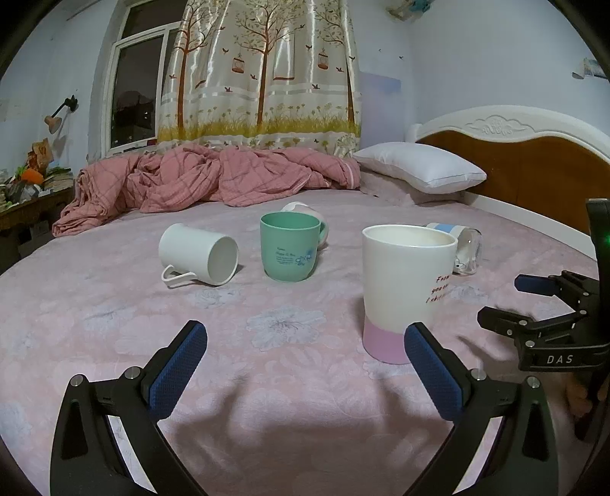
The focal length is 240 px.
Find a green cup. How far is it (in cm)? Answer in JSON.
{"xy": [291, 236], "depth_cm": 31.0}
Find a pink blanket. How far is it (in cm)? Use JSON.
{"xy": [193, 173], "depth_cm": 88.3}
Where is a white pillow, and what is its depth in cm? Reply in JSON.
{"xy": [431, 169], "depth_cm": 75.1}
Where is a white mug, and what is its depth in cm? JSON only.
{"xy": [204, 255], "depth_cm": 29.0}
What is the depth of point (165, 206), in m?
0.811
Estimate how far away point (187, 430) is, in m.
0.110
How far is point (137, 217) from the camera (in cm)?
77.3
